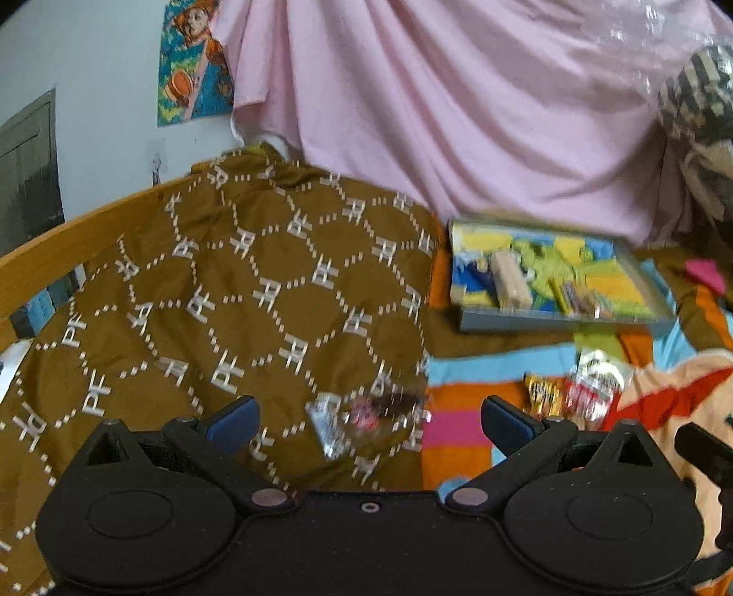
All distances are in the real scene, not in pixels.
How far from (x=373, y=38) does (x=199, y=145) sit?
43.3 centimetres

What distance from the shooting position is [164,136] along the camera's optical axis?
1.987 feet

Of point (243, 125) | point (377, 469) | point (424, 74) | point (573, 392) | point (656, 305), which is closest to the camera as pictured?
point (377, 469)

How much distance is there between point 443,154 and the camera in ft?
1.727

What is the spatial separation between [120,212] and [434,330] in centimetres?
45.5

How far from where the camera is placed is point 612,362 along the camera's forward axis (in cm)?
34.9

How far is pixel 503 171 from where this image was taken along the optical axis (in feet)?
1.737

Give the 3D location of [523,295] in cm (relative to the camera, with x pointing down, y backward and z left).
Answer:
(-2.5, -38.7, -18.5)

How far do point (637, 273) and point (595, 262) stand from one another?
8.7cm

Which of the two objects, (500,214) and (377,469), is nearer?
(377,469)

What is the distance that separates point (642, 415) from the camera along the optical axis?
312mm

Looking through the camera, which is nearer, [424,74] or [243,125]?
[424,74]

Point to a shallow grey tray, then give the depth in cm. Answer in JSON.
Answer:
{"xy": [563, 321], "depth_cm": 38.4}

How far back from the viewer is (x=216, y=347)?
30.1cm

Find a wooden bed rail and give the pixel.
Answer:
[54, 257]

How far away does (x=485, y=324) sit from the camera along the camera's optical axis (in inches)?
16.03

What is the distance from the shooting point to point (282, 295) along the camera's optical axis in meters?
0.362

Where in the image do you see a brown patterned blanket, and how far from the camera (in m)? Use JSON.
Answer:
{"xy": [206, 293], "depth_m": 0.320}

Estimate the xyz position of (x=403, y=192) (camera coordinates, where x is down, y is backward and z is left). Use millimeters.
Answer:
(-208, -552, -56)

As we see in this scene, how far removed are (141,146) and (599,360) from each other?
3.259ft

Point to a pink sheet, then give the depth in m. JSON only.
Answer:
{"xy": [458, 100], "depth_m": 0.503}

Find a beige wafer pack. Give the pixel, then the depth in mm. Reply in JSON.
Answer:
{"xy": [510, 279], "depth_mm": 410}
